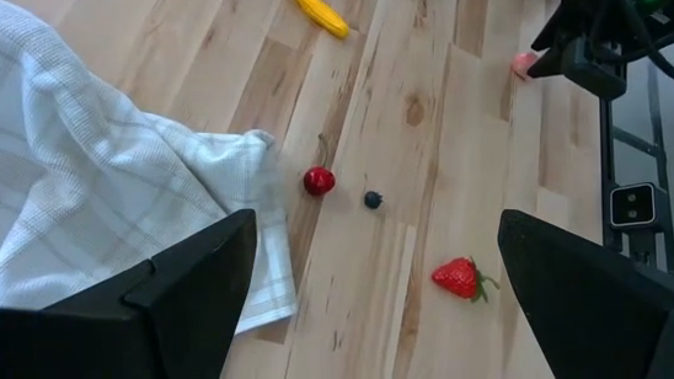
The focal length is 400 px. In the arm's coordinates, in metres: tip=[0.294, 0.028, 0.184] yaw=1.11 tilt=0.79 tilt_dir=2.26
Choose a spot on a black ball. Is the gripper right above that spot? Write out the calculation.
Black ball: pixel (374, 198)
Spot straight below the gripper: (265, 276)
Offset right in the picture ≈ 0.086 m
Offset up in the picture ≈ 0.064 m
Picture right, in the arm's axes = (cos(yaw), sin(yaw)) = (cos(1.11), sin(1.11)) = (0.445, 0.896)
Picture up, in the arm's axes = (-sin(yaw), cos(yaw)) = (-0.896, 0.445)
Move = offset right × picture right + offset up × picture up = 0.086 × (0.445, 0.896) + 0.064 × (-0.896, 0.445) = (-0.019, 0.106) m
Target = tip + move = (0.294, 0.028) + (-0.019, 0.106) = (0.275, 0.134) m
Length of the move = √((-0.019)² + 0.106²) = 0.108 m
Lined up (within 0.02 m)? 0.108 ≥ 0.02, so no
